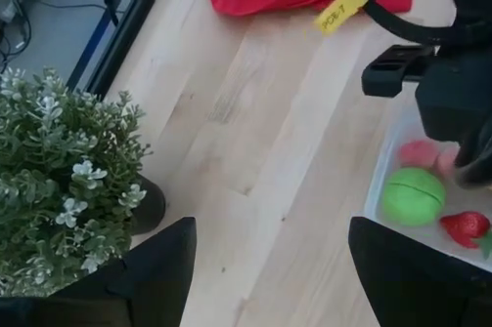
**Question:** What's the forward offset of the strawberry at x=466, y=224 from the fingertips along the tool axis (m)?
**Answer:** That'd be 0.13 m.

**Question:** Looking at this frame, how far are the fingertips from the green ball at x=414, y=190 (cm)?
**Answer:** My estimate: 20 cm.

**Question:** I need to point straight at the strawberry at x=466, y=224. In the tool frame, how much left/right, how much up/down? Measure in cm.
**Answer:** Move the gripper 17 cm right and 7 cm down.

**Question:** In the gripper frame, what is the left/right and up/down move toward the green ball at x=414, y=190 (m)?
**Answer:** It's 0.13 m right and 0.04 m down.

